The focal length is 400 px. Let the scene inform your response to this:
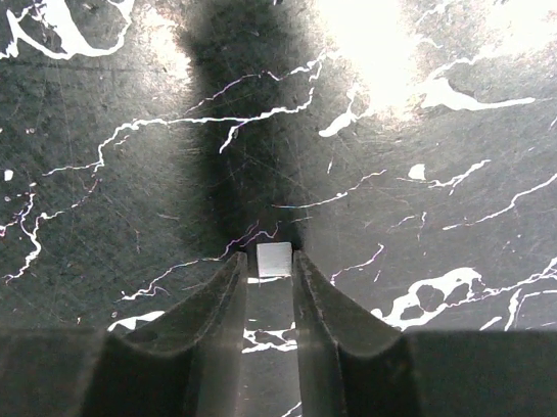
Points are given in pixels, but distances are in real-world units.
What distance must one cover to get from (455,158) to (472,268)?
5.2cm

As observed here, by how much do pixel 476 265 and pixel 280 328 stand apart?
84 millimetres

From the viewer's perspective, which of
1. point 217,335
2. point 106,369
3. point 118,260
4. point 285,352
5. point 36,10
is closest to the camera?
point 106,369

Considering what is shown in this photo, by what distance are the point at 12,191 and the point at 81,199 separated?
2.2 centimetres

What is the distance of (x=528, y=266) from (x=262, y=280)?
0.106 m

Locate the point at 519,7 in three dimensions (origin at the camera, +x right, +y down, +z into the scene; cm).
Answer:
(6.4, -5.4, 10.6)

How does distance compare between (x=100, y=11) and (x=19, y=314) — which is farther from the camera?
(x=19, y=314)

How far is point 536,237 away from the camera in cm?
15.1

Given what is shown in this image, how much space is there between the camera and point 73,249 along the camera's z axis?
14.5 cm

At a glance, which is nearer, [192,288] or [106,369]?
[106,369]

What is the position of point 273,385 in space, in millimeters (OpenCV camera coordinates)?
(-3, 88, 197)

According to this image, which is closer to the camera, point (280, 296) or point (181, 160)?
point (181, 160)

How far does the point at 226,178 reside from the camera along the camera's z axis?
13.1 centimetres

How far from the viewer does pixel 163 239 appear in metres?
0.144

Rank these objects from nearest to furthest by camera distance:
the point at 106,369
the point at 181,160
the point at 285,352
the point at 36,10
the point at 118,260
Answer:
the point at 106,369, the point at 36,10, the point at 181,160, the point at 118,260, the point at 285,352

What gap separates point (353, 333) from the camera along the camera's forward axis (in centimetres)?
7.6

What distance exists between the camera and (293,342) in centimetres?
17.9

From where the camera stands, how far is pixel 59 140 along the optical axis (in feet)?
0.398

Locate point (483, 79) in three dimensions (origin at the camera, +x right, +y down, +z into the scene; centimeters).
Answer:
(6.0, -3.8, 11.7)

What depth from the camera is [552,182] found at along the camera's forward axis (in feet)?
0.452

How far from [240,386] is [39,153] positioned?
0.458 feet

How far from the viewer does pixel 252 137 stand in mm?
124
